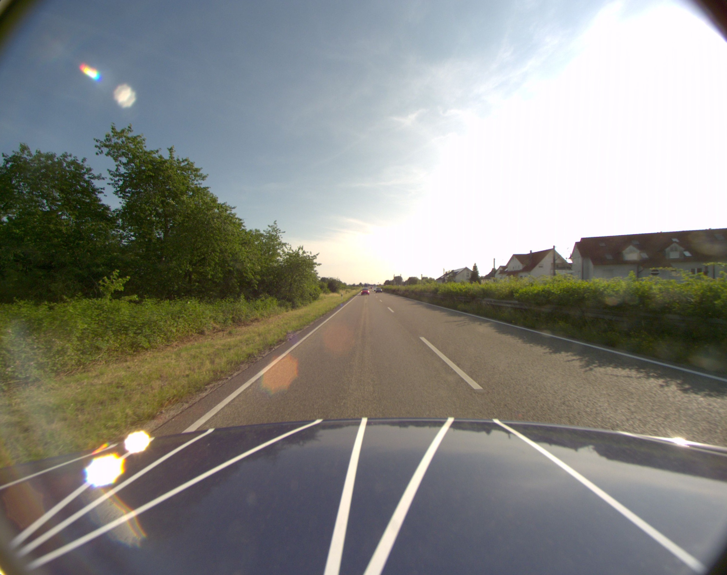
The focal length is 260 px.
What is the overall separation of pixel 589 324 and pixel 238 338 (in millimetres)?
11163

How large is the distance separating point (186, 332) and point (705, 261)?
67052mm

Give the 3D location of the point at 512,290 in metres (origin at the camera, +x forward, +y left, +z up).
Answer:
(11.86, -6.87, -0.01)

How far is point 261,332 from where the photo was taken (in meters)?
10.00

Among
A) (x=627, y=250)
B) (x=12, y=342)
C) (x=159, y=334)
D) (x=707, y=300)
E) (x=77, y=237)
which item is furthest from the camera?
(x=627, y=250)

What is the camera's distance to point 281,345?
25.9ft

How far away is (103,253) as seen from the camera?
53.2 feet

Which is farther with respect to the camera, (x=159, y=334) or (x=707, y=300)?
(x=159, y=334)

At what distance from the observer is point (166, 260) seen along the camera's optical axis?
61.2 feet

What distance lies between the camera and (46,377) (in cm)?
542

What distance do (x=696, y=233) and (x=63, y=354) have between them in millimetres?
74454

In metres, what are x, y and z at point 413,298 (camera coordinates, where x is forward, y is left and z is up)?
(31.37, -5.99, -0.99)

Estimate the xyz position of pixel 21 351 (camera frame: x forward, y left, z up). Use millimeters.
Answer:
(5719, 7687, -1369)

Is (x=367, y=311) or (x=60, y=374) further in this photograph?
(x=367, y=311)

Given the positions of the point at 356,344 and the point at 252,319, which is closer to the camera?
the point at 356,344

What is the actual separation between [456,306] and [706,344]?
1174cm

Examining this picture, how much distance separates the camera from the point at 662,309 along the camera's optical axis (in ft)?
18.1

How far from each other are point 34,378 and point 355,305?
19.8 metres

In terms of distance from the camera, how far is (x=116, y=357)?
723 cm

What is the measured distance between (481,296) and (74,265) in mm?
22356

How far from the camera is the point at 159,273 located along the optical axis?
1562 cm

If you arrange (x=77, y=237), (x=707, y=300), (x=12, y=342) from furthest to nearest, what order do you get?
1. (x=77, y=237)
2. (x=12, y=342)
3. (x=707, y=300)

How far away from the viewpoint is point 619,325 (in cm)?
645
